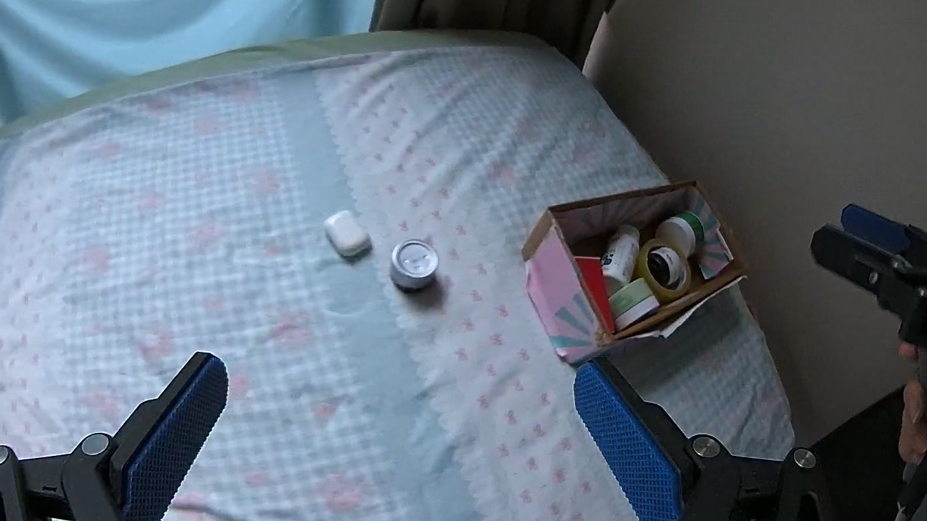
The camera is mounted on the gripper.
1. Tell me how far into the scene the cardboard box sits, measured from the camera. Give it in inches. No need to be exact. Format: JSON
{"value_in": 18}
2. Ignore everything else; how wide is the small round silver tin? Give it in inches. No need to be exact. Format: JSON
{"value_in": 2}
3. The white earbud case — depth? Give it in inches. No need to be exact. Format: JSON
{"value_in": 20}
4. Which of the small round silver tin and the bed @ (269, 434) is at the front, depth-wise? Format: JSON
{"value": "bed"}
